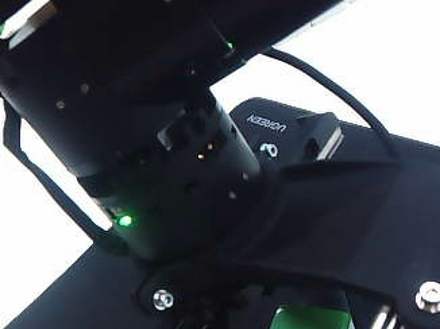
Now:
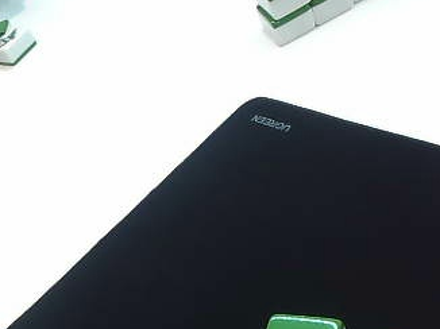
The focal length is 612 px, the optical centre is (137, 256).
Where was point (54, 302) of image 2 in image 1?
[50, 303]
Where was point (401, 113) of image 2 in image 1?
[396, 113]
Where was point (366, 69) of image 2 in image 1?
[361, 69]
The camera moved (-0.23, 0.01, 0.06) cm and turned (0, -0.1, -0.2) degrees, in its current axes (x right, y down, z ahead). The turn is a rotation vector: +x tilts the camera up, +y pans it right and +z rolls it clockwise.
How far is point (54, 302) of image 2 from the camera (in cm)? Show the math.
Match in image 1: (50, 303)
Lens distortion: small
Corrected for the turn = (50, 303) rotated by (0, 0.1, 0.2) degrees = (51, 303)
Disparity in x = 51 - 54 = -3 px, too small to triangulate
Depth by eye ≈ 42.4 cm
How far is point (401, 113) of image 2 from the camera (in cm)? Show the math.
Match in image 1: (396, 113)
Lens distortion: small
Corrected for the turn = (396, 113) rotated by (0, 0.1, 0.2) degrees = (398, 114)
Disparity in x = 398 - 401 = -3 px, too small to triangulate
Depth by eye ≈ 40.0 cm
